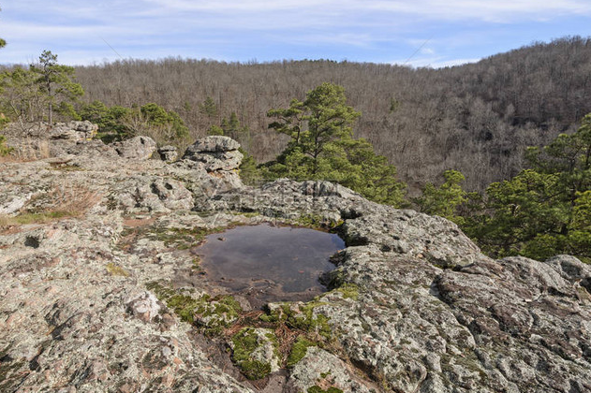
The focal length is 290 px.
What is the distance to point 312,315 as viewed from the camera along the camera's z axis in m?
4.41

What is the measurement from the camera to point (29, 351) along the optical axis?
117 inches

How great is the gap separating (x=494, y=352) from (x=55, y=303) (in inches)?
233

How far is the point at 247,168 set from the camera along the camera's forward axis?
28437 millimetres

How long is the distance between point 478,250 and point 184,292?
711 centimetres

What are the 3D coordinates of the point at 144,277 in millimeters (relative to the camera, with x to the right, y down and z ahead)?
(-2912, 1544, 5221)

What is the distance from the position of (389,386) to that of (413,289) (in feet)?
6.52

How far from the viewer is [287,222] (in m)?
8.76

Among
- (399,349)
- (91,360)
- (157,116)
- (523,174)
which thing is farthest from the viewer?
(157,116)

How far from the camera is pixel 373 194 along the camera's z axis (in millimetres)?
23517

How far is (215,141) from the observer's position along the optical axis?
2313 centimetres

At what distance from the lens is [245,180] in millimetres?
26525

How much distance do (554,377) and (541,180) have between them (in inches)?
617

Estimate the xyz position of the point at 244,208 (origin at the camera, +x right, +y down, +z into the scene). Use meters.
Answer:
(-1.77, 0.39, 9.52)

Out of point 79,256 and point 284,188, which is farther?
point 284,188

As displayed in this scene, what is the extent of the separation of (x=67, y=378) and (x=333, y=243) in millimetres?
5890

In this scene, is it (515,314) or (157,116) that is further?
(157,116)

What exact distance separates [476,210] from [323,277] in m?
18.8

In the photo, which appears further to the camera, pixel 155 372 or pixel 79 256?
pixel 79 256

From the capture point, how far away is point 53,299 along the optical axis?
152 inches

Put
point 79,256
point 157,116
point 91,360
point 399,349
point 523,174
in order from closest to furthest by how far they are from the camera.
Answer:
1. point 91,360
2. point 399,349
3. point 79,256
4. point 523,174
5. point 157,116

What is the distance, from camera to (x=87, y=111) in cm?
3502

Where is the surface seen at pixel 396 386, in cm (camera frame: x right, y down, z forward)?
(114, 223, 349)
